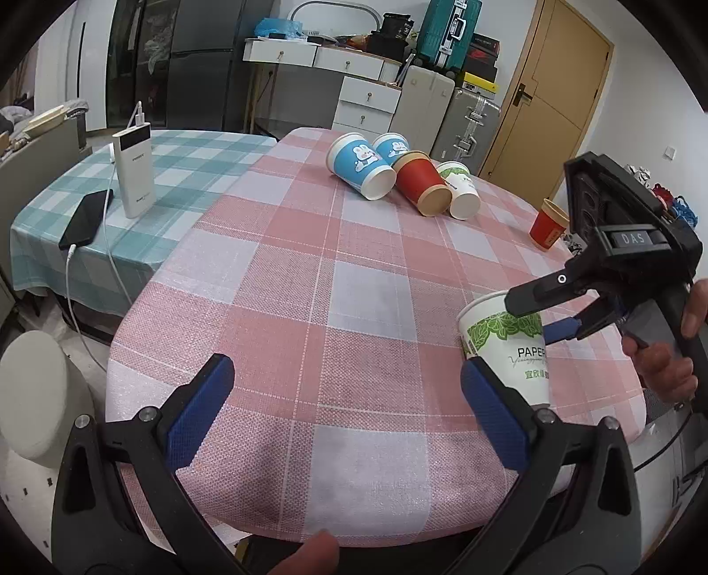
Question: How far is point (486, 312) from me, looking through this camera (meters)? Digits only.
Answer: 0.170

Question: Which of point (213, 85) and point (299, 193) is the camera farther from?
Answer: point (213, 85)

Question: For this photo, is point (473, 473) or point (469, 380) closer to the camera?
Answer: point (469, 380)

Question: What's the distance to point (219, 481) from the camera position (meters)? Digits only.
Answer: 0.102

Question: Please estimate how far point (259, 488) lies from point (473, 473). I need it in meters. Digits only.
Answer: 0.132

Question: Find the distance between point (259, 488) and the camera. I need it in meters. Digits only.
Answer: 0.107

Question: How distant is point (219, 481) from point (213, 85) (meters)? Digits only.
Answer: 2.072

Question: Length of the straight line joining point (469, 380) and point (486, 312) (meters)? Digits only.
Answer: 0.087

